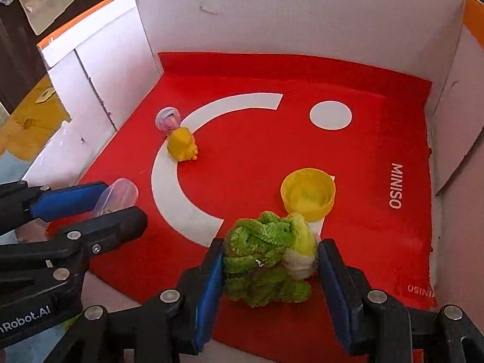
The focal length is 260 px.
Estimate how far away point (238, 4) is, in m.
0.18
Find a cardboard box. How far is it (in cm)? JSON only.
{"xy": [459, 35], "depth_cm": 12.8}
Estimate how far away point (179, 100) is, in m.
0.22
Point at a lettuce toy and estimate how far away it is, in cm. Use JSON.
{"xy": [269, 252], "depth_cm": 10.7}
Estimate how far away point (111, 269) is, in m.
0.13
